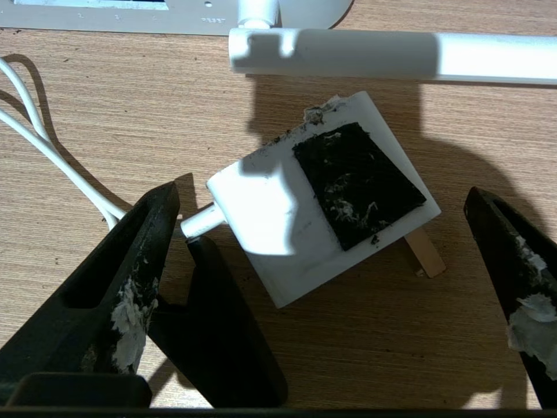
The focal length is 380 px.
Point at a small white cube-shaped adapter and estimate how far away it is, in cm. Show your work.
Position in the image: (266, 202)
Opposite edges: (239, 242), (400, 145)
Size in pixels = sqrt((400 - 239)**2 + (242 - 145)**2) = 188 px
Physical size ~ 5.2 cm
Depth = focal length * physical size / size in pixels = 380 * 5.2 / 188 = 10.5 cm
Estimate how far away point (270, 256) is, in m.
0.102
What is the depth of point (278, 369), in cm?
12.3
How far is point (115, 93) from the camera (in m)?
0.139
